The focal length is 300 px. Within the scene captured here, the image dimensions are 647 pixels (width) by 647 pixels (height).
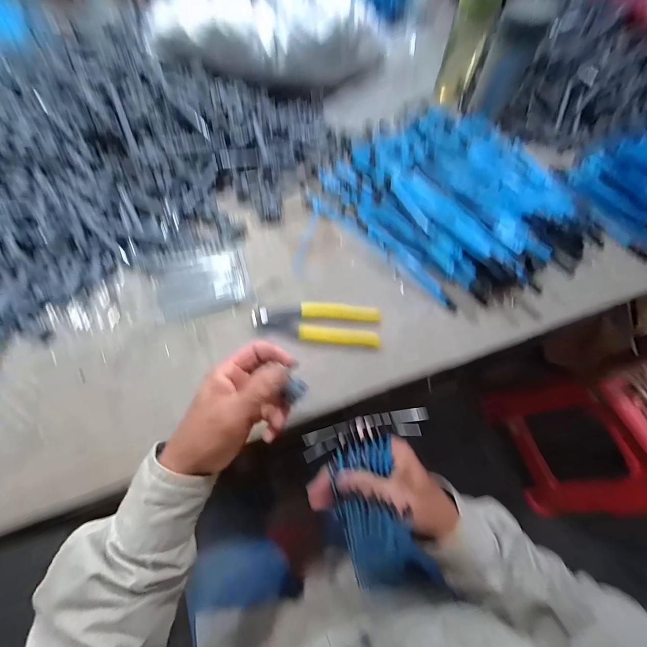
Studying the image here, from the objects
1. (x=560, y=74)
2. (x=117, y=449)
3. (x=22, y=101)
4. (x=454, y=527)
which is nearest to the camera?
(x=454, y=527)

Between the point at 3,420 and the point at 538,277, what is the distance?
2.232 ft

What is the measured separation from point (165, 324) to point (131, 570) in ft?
0.893

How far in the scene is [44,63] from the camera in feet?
1.446

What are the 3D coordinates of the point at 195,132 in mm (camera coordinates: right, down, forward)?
(-206, -308, 478)

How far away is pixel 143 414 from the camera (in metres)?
0.353

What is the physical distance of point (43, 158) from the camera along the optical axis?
1.410 feet

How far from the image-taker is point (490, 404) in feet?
3.130

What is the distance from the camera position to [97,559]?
0.209 m

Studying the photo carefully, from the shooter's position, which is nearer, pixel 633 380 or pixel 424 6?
pixel 633 380

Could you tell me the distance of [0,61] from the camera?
17.59 inches

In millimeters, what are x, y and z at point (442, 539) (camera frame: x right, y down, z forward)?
(105, 190, 261)

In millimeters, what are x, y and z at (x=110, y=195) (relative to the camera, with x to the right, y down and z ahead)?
(-319, -192, 445)

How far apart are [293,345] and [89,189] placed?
39.3 cm

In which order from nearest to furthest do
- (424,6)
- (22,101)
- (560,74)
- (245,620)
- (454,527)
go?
1. (454,527)
2. (245,620)
3. (22,101)
4. (560,74)
5. (424,6)

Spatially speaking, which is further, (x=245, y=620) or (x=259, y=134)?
(x=259, y=134)

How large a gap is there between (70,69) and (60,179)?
0.167 m

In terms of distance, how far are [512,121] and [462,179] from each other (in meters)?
0.245

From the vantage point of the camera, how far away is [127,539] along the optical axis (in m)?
0.216

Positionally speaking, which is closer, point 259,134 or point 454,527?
point 454,527

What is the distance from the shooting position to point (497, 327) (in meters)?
0.401

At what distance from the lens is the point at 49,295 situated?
40.2 cm

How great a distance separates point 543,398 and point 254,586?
89.3 cm
